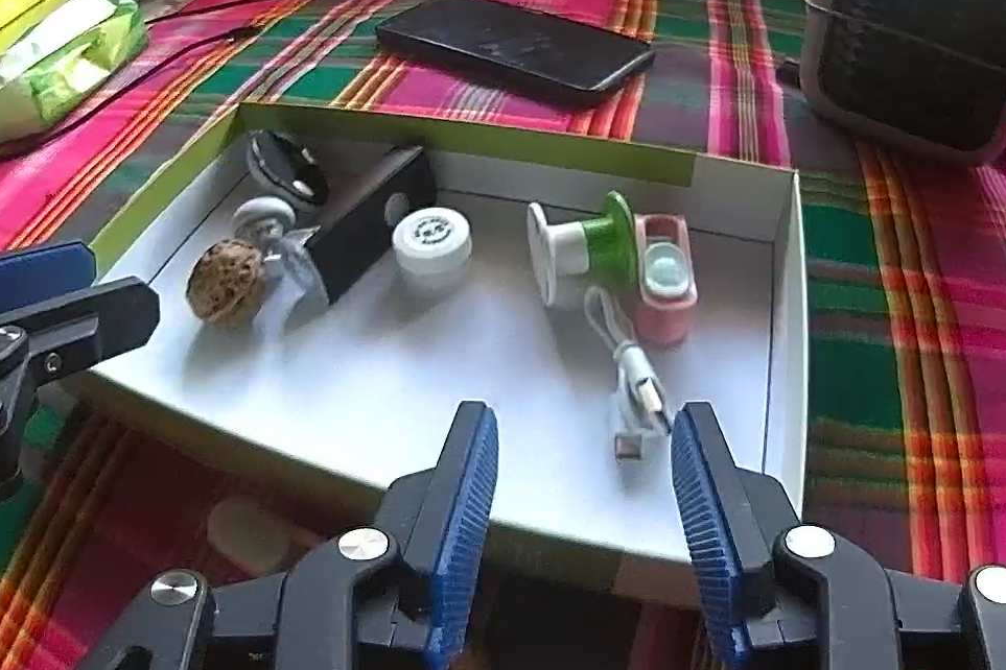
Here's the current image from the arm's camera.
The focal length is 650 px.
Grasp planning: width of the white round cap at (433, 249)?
2.7 centimeters
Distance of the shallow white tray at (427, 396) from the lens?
19.1 centimeters
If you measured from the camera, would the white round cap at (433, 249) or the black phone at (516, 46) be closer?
The white round cap
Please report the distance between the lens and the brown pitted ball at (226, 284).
19.1 centimeters
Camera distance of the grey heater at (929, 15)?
24.3 centimeters
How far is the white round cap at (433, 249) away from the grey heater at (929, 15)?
23.4 centimeters
